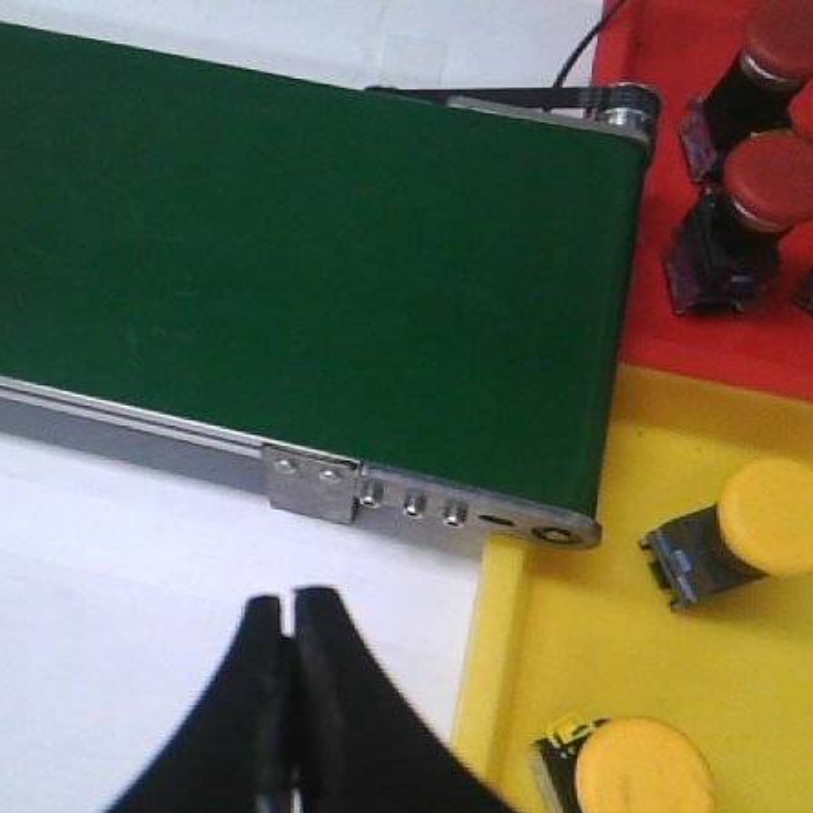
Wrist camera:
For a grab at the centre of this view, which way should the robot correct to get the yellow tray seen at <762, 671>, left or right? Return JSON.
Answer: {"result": "right"}
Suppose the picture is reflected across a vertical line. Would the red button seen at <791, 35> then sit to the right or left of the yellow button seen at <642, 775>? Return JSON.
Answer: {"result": "left"}
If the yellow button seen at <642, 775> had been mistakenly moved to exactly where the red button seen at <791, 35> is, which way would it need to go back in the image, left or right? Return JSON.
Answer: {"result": "left"}
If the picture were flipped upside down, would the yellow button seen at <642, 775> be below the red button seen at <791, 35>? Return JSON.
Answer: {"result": "no"}
